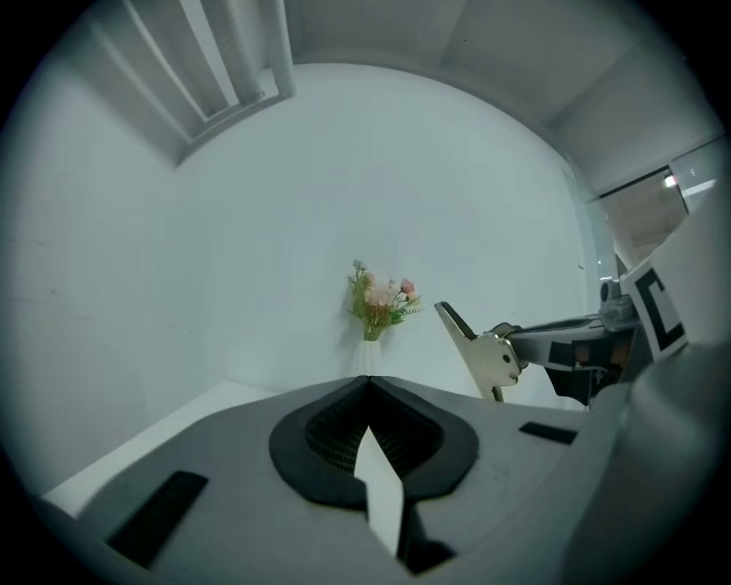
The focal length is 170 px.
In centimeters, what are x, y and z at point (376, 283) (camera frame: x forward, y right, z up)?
(41.5, 2.3, 2.0)

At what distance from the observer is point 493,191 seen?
57.9 cm

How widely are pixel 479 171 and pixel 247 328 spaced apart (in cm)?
107.1

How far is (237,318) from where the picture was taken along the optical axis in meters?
0.462

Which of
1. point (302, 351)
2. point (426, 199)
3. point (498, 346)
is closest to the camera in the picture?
point (498, 346)

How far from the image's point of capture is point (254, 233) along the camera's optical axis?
482 mm

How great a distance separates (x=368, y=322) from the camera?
393mm

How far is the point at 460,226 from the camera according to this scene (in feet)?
1.800

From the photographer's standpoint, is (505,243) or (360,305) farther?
(505,243)

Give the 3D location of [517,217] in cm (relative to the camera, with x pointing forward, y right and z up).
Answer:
(58.5, 67.3, 33.3)

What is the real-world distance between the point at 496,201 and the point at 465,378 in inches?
28.18

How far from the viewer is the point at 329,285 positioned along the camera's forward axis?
499 mm

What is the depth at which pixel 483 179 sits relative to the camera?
577mm

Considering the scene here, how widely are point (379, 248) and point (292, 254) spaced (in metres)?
0.265

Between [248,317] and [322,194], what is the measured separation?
454 millimetres

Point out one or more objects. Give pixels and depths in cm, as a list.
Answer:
- vase (368, 357): 36.9 cm
- clip (486, 355): 16.4 cm

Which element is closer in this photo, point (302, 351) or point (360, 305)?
point (360, 305)

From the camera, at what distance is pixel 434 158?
558mm
